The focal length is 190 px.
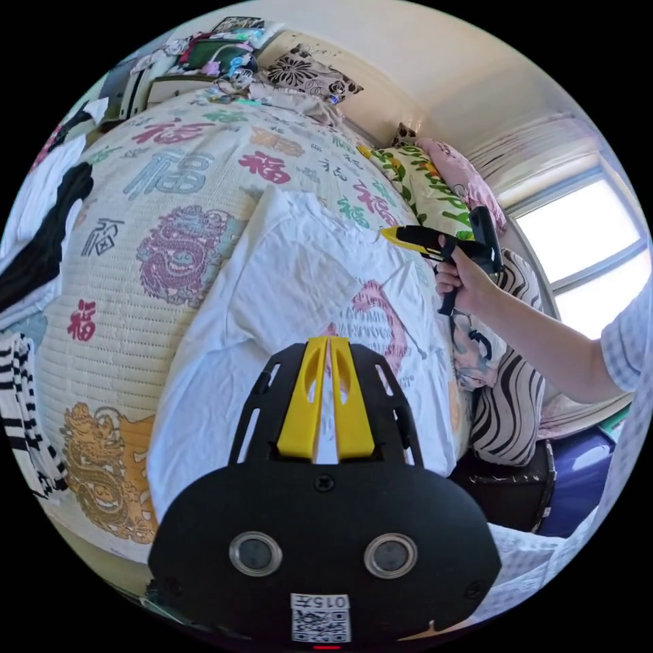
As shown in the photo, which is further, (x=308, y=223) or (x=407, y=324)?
(x=407, y=324)

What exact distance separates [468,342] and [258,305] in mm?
669

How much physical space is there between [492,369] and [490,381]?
45 mm

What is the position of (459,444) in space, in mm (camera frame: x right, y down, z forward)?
(415, 361, 468)

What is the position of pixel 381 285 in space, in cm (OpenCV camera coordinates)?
(10.9, -10.0, 39.6)

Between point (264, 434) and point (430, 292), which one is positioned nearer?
point (264, 434)

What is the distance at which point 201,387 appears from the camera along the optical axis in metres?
0.162

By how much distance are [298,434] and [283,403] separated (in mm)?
16

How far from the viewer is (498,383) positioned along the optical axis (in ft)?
1.685

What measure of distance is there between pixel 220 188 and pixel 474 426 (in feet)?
3.151

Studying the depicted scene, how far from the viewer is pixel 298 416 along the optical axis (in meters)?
0.071

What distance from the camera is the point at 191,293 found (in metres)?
0.182

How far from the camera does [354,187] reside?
19.63 inches

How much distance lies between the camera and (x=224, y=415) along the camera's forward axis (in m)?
0.168

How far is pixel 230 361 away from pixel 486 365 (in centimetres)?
73.6

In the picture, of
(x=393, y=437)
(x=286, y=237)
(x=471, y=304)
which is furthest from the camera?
(x=286, y=237)

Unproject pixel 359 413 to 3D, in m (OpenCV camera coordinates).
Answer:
(0.012, 0.033, 0.073)

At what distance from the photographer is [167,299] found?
165 millimetres

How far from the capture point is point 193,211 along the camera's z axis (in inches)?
7.88

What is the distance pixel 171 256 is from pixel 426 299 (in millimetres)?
604

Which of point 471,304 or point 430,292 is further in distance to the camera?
point 430,292

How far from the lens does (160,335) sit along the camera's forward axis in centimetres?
15.3

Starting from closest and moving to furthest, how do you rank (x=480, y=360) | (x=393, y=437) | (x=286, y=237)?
1. (x=393, y=437)
2. (x=286, y=237)
3. (x=480, y=360)
